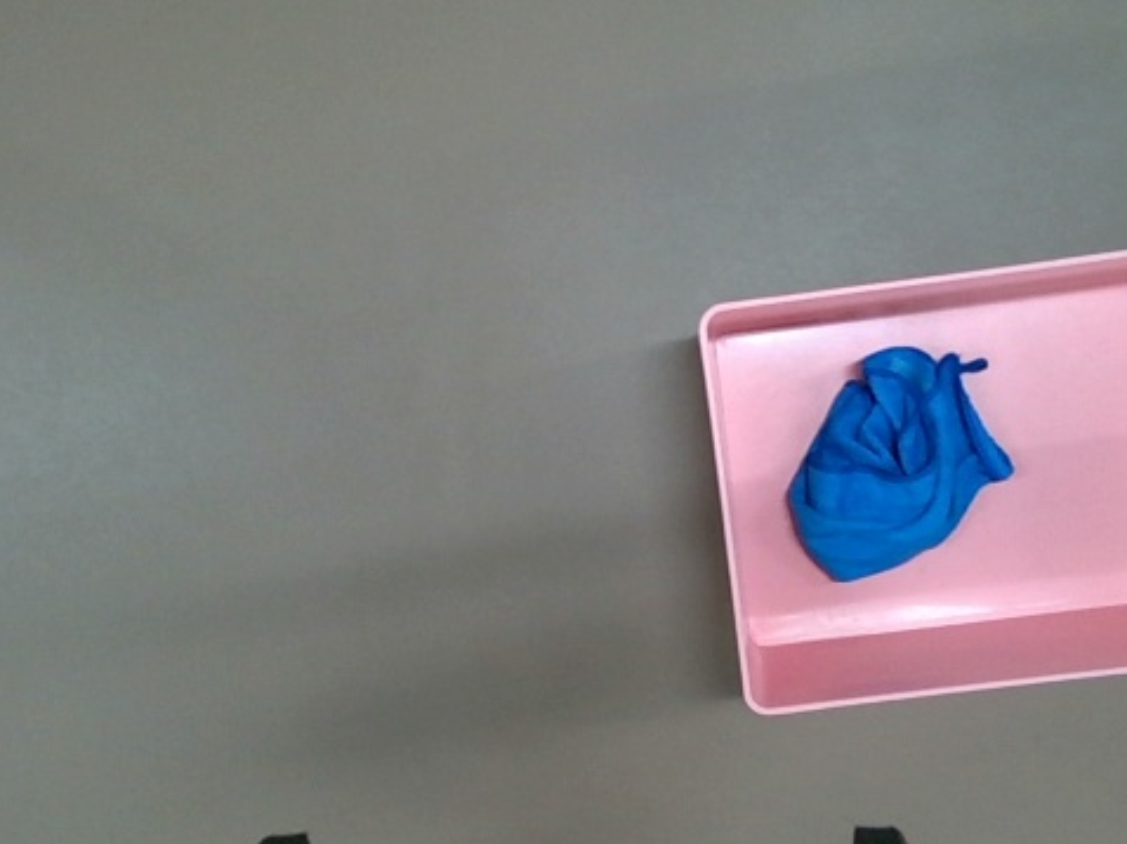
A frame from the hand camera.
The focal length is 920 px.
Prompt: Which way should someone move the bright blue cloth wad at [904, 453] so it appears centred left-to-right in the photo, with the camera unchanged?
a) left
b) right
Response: a

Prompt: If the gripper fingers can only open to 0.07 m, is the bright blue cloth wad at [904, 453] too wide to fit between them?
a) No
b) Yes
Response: b

